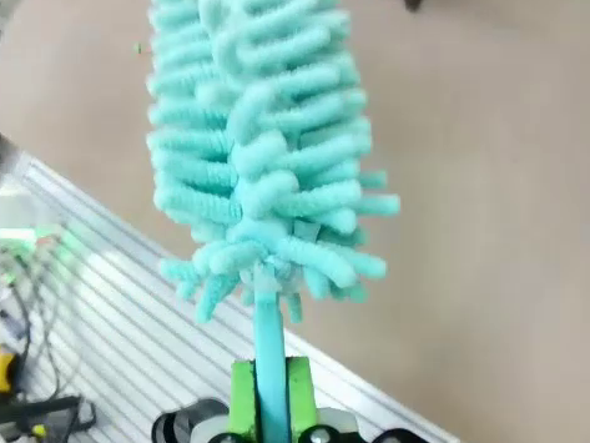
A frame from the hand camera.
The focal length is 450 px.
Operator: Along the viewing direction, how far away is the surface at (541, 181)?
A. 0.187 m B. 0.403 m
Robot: B
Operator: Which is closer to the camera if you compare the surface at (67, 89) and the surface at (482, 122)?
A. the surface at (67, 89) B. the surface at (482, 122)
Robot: B
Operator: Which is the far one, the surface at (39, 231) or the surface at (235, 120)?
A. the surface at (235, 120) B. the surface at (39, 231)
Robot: B
